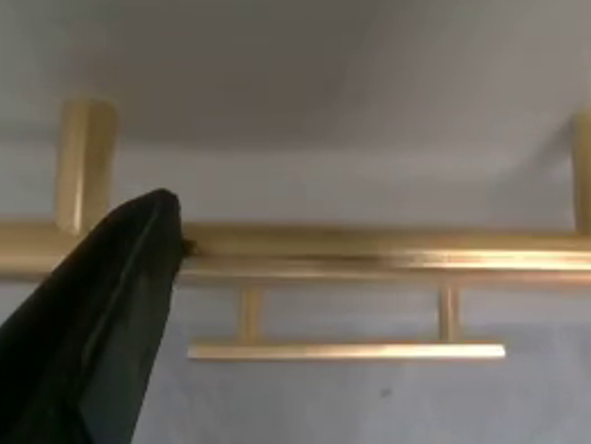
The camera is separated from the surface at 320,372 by 506mm.
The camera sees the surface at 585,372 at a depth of 483mm.
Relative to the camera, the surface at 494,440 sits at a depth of 486mm.
